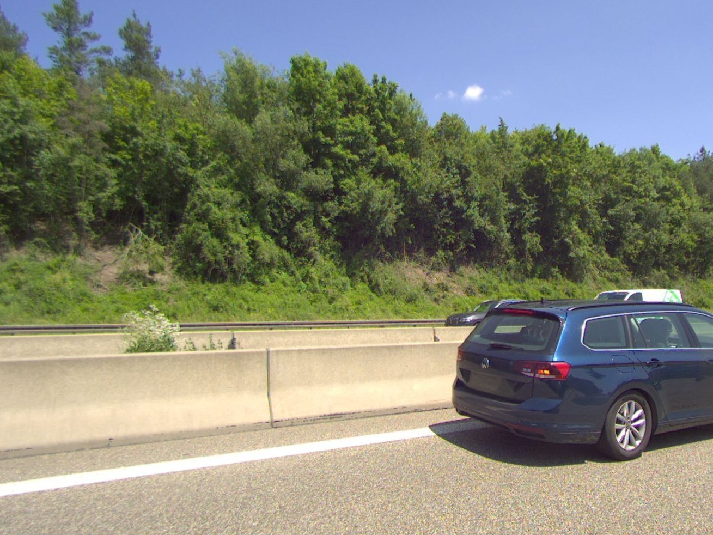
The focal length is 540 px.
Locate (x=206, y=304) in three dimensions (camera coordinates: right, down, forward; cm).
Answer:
(-790, 192, 2978)

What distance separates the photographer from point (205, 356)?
19.4ft

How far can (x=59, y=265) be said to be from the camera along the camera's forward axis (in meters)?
30.8

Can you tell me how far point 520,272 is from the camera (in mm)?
45226

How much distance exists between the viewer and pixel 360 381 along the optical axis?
6.57 m

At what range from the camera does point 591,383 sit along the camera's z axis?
14.6 ft

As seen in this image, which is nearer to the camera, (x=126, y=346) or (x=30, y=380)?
(x=30, y=380)

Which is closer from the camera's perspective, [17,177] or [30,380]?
[30,380]

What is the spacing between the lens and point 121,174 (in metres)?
33.6

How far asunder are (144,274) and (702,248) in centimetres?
5948

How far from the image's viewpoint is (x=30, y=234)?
106 feet

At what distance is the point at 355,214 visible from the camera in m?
37.7

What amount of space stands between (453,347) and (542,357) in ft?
2.57

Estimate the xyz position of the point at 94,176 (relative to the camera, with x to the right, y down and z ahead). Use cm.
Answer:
(-1582, -527, 3516)

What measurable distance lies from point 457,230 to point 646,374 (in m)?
38.3

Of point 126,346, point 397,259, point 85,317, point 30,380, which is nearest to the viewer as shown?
point 30,380

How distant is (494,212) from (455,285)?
792cm

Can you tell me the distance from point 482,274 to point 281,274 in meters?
16.5

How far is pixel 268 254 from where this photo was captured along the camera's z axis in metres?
34.9

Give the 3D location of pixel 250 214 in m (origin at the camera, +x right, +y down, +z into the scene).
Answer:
(-6.80, -3.30, 36.34)

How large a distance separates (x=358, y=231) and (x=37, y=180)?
19196 millimetres

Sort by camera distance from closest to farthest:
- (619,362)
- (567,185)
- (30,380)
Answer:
(619,362), (30,380), (567,185)

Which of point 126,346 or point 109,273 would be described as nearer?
point 126,346
